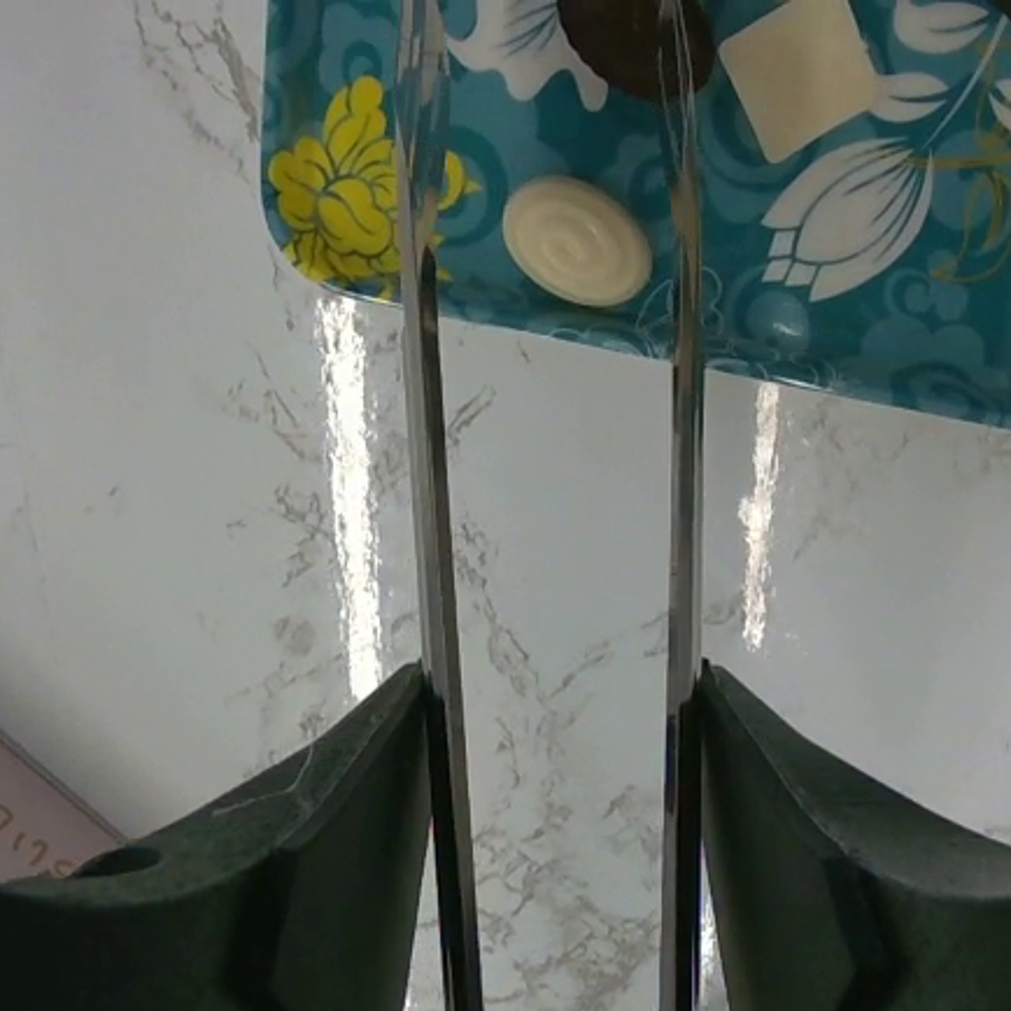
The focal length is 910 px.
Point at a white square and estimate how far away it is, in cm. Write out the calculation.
Location: (802, 71)
Opposite edges: (742, 100), (862, 44)
Size in the image = √((862 − 742)² + (100 − 44)²) = 132 px
Physical size ≈ 2.6 cm
Depth = focal length × physical size ÷ size in the image = 910 × 2.6 ÷ 132 = 17.9 cm
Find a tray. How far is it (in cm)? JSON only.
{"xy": [946, 257], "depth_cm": 21.7}
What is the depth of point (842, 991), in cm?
6.7
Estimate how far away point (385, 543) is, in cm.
26.3
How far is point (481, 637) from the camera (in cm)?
27.0
